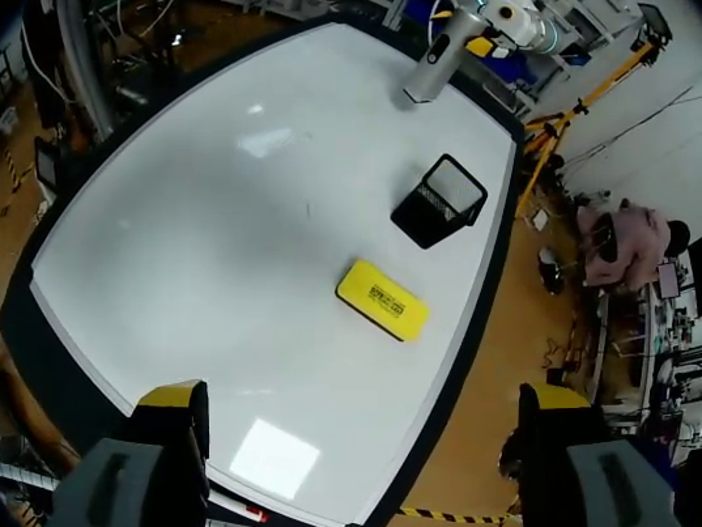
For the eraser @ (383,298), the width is 5.3 cm.
